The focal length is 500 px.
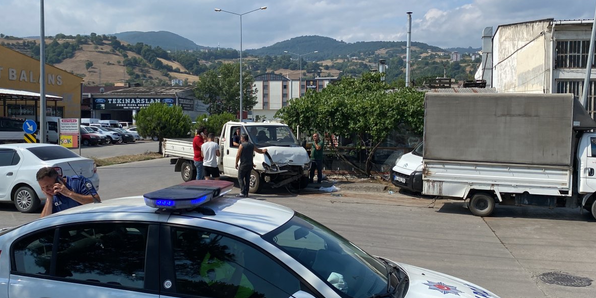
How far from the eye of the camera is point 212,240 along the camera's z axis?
11.0ft

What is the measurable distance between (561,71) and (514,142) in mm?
9280

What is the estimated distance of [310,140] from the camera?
19012 millimetres

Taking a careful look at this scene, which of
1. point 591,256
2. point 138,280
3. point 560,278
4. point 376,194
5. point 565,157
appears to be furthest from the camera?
point 376,194

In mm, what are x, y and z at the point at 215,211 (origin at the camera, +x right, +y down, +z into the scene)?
(-589, 449, 3583)

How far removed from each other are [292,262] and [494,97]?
9850 millimetres

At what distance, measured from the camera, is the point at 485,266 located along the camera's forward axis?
7.62 metres

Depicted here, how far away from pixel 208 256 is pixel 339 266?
36.9 inches

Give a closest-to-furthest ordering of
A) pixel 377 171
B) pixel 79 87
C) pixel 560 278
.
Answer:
pixel 560 278 → pixel 377 171 → pixel 79 87

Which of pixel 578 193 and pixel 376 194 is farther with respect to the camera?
pixel 376 194

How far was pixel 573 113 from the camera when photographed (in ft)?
36.8

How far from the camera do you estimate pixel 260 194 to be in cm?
1488

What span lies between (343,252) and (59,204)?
3.83 m

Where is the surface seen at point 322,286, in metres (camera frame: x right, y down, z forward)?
(0.15, 0.86, 3.11)

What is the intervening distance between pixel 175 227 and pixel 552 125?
10332 millimetres

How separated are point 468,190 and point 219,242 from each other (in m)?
9.59

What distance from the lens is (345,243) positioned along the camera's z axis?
417 cm

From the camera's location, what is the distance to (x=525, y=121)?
37.7 feet

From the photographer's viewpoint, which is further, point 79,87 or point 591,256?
point 79,87

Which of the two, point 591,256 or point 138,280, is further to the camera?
point 591,256

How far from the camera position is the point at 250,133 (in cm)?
1515

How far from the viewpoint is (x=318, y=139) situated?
16.9 m

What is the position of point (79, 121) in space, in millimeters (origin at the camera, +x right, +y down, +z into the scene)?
(-10004, -1253, 23114)
